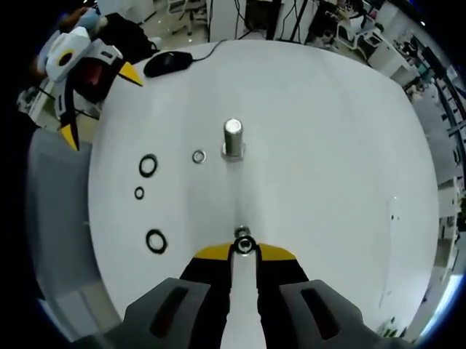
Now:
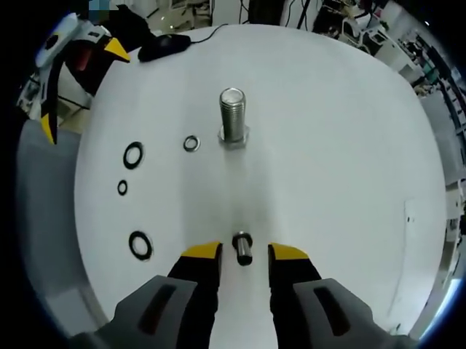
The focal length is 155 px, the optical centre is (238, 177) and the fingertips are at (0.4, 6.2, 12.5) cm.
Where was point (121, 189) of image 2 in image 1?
[138, 194]
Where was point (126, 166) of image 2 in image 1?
[142, 174]
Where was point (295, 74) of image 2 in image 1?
[287, 90]
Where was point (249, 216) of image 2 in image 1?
[247, 219]
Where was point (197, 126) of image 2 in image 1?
[202, 140]
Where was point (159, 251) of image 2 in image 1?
[172, 244]
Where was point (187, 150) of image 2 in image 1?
[195, 162]
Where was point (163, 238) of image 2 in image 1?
[177, 235]
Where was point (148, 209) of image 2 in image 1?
[164, 210]
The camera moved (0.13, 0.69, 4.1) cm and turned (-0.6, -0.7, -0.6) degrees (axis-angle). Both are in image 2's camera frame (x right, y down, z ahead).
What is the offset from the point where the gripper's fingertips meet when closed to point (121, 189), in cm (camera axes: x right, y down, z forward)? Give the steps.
In image 1: (138, 194)
Lens distortion: too large to triangulate
Estimated depth ≈ 15.1 cm
Right of the camera ≈ -14.6 cm
Down from the camera ≈ 1.4 cm
From the fingertips = (right, down, depth) - fingertips = (-14.6, 1.4, 15.1) - (0.4, 6.2, 12.5) = (-15.0, -4.8, 2.6) cm
Would closing now pinch that exact spot? no
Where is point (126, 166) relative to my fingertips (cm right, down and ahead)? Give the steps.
In image 1: (142, 174)
Lens distortion: too large to triangulate
Estimated depth ≈ 15.7 cm
Right of the camera ≈ -14.1 cm
Down from the camera ≈ -1.5 cm
From the fingertips = (right, down, depth) - fingertips = (-14.1, -1.5, 15.7) - (0.4, 6.2, 12.5) = (-14.5, -7.7, 3.2) cm
Would closing now pinch that exact spot? no
